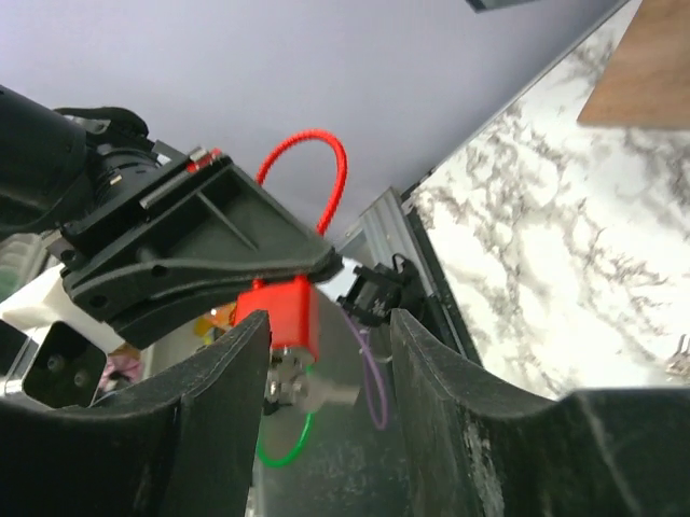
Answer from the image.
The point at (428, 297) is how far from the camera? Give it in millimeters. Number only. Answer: 675
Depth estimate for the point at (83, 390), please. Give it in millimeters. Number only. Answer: 223
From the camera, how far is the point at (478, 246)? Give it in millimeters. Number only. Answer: 648
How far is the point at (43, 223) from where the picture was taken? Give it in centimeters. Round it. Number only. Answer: 24
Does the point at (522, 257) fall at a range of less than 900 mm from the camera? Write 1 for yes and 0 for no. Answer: 1
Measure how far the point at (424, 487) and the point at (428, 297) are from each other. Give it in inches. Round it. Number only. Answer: 24
